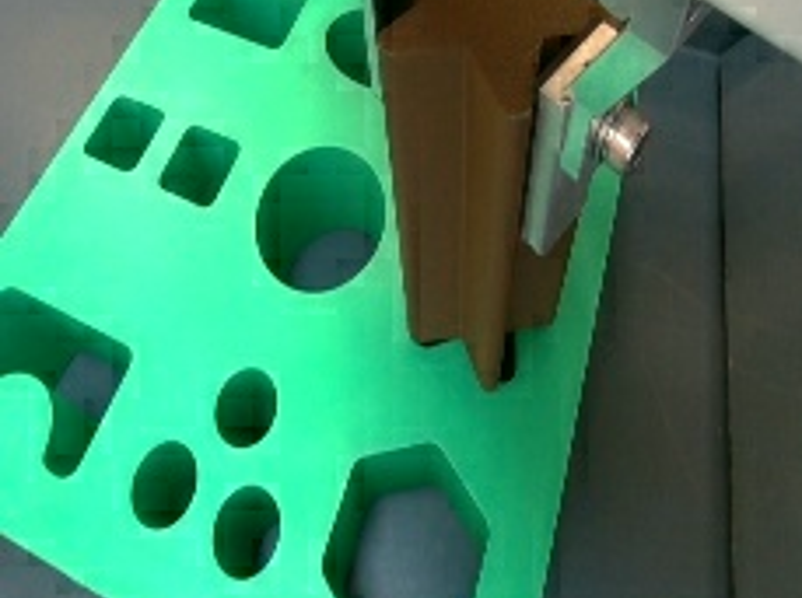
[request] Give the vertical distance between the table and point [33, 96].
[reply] It's 0.0cm up.
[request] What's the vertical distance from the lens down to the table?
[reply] The camera is at 23.4cm.
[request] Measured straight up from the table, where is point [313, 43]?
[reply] It's 5.2cm up.
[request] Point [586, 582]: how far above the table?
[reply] It's 0.0cm up.
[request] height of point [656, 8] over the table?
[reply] It's 17.3cm up.
